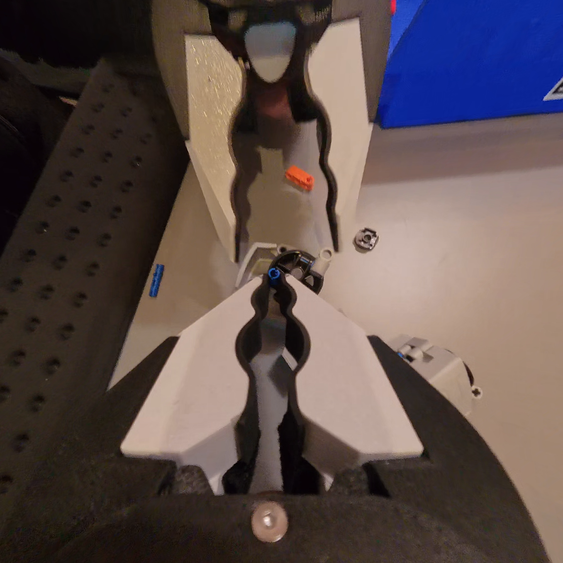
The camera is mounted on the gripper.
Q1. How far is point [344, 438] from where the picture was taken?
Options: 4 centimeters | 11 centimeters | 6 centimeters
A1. 6 centimeters

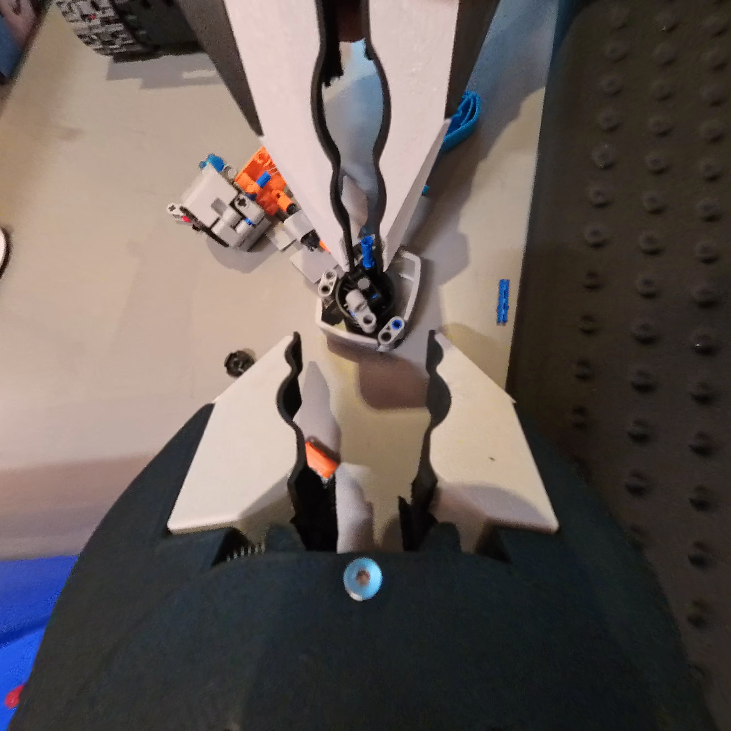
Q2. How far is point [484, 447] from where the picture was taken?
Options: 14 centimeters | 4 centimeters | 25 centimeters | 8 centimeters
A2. 8 centimeters

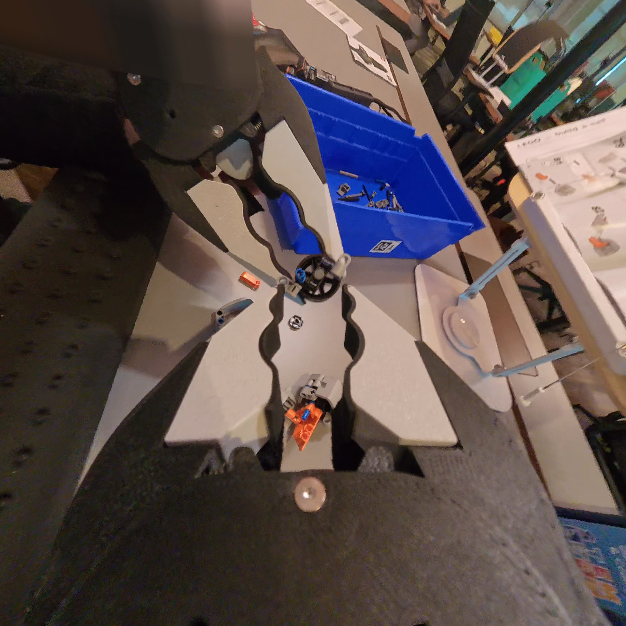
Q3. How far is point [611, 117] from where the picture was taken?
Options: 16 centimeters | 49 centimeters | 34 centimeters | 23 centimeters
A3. 34 centimeters

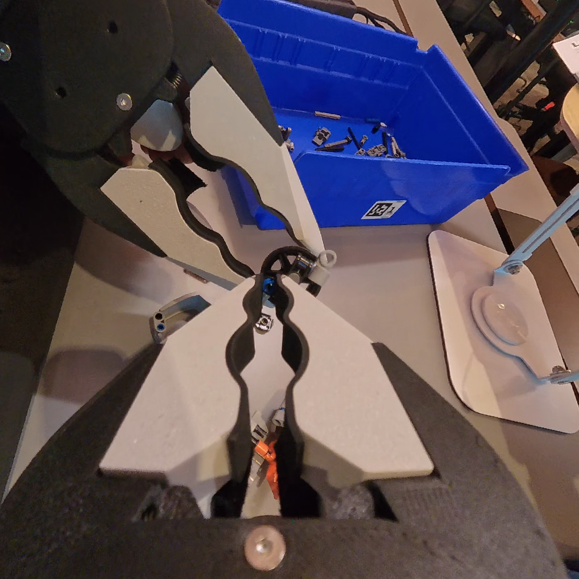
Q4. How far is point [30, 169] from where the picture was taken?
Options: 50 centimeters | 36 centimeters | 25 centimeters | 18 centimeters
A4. 25 centimeters

